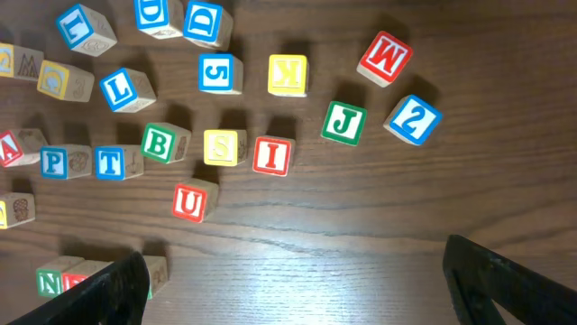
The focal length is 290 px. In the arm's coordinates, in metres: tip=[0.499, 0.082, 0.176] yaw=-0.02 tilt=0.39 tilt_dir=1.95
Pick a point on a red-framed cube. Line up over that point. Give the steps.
Red-framed cube: pixel (273, 148)
Spot straight below the gripper: (316, 185)
Offset right in the picture ~ -0.035 m
Offset up in the picture ~ 0.034 m
Picture right, in the arm's axes = (cos(yaw), sin(yaw)) = (cos(-0.02), sin(-0.02)) = (1.000, -0.020)
Picture up, in the arm's axes = (-sin(yaw), cos(yaw)) = (0.020, 1.000)
Move = offset right * picture right + offset up * picture up = -0.035 * (1.000, -0.020) + 0.034 * (0.020, 1.000) = (-0.034, 0.035) m
Goal = tip + move = (0.499, 0.082) + (-0.034, 0.035) = (0.465, 0.117) m
Distance to move = sqrt((-0.034)**2 + 0.035**2) = 0.049 m
Lined up to begin with (within 0.02 m)? 0.049 >= 0.02, so no
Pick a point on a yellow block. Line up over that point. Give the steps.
Yellow block: pixel (287, 66)
Spot straight below the gripper: (316, 185)
Offset right in the picture ~ -0.023 m
Offset up in the picture ~ 0.101 m
Picture right, in the arm's axes = (cos(yaw), sin(yaw)) = (cos(-0.02), sin(-0.02)) = (1.000, -0.020)
Picture up, in the arm's axes = (-sin(yaw), cos(yaw)) = (0.020, 1.000)
Move = offset right * picture right + offset up * picture up = -0.023 * (1.000, -0.020) + 0.101 * (0.020, 1.000) = (-0.021, 0.101) m
Goal = tip + move = (0.499, 0.082) + (-0.021, 0.101) = (0.478, 0.183) m
Distance to move = sqrt((-0.021)**2 + 0.101**2) = 0.103 m
Lined up to begin with (within 0.02 m)? 0.103 >= 0.02, so no
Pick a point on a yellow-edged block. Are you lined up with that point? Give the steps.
Yellow-edged block: pixel (225, 141)
Spot straight below the gripper: (316, 185)
Offset right in the picture ~ -0.076 m
Offset up in the picture ~ 0.040 m
Picture right, in the arm's axes = (cos(yaw), sin(yaw)) = (cos(-0.02), sin(-0.02)) = (1.000, -0.020)
Picture up, in the arm's axes = (-sin(yaw), cos(yaw)) = (0.020, 1.000)
Move = offset right * picture right + offset up * picture up = -0.076 * (1.000, -0.020) + 0.040 * (0.020, 1.000) = (-0.075, 0.042) m
Goal = tip + move = (0.499, 0.082) + (-0.075, 0.042) = (0.424, 0.124) m
Distance to move = sqrt((-0.075)**2 + 0.042**2) = 0.086 m
Lined up (within 0.02 m)? 0.086 >= 0.02, so no
